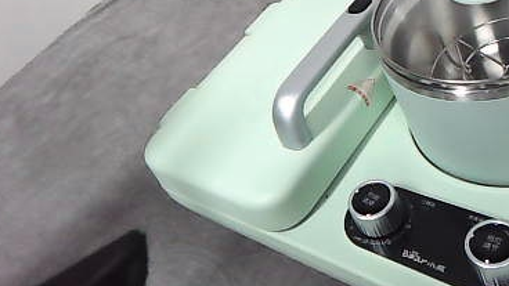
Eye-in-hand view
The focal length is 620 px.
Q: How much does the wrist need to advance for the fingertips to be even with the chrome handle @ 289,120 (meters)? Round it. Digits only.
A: 0.29
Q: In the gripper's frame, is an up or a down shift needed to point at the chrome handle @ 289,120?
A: down
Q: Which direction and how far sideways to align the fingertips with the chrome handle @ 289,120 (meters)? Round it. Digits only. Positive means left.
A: 0.03
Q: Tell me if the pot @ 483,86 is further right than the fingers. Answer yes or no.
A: yes
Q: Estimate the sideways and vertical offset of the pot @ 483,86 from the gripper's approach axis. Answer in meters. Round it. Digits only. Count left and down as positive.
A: -0.08, 0.05
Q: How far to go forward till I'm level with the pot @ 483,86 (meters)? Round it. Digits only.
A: 0.22
